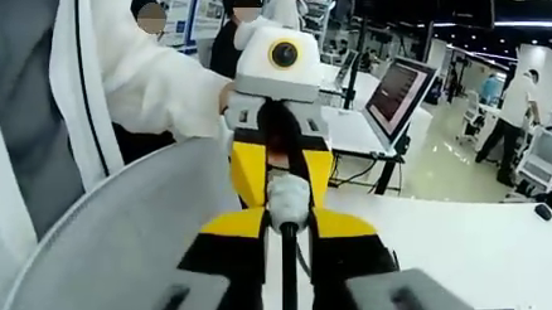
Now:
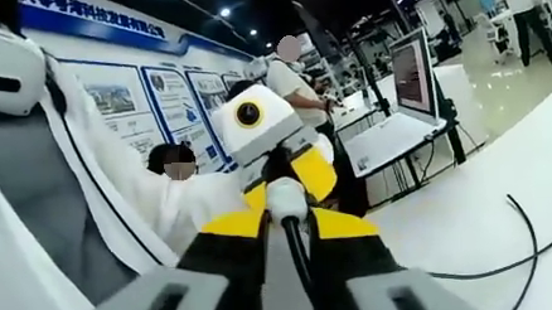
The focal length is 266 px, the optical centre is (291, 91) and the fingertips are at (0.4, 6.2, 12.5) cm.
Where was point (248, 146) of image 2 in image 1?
[256, 80]
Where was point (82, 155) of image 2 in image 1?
out of view
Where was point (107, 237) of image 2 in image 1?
[54, 65]
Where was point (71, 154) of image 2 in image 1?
out of view
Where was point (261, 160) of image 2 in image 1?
[257, 101]
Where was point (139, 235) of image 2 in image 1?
[87, 78]
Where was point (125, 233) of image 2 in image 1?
[74, 70]
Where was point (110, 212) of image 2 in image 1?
[72, 39]
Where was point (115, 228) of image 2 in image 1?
[67, 59]
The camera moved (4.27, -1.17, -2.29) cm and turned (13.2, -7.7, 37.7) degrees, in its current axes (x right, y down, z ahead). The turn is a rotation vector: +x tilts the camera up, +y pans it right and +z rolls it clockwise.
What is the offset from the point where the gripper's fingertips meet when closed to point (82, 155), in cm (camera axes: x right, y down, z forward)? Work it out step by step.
In image 1: out of view, so can't triangulate
Depth ≈ 23.2 cm
Right of the camera ≈ -24.2 cm
Down from the camera ≈ 7.4 cm
From the fingertips = (right, down, depth) - fingertips = (-24.2, 7.4, 23.2) - (0.4, 6.2, 12.5) = (-24.6, 1.2, 10.7) cm
Would closing now pinch that exact spot? no
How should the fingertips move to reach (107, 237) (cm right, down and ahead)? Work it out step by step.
In image 1: (54, 65)
Lens distortion: large, but it mostly cancels out here
Without the rotation = (54, 65) rotated by (-13.2, 7.7, -37.7) degrees = (147, 257)
Parallax in x = 147 - 107 = 40 px
Pixels from centre = 147 - 291 = -144 px
Depth = (focal length × move right - pixels from centre × move ahead) / parallax = (266 × 4.27 - (-144) × (-2.29)) / 40 = (1135.82 - 329.76) / 40 = 806.06 / 40 = 20.2 cm
Right of the camera ≈ -19.6 cm
Down from the camera ≈ 15.6 cm
From the fingertips = (right, down, depth) - fingertips = (-19.6, 15.6, 20.2) - (0.4, 6.2, 12.5) = (-20.0, 9.4, 7.7) cm
Would closing now pinch that exact spot? no
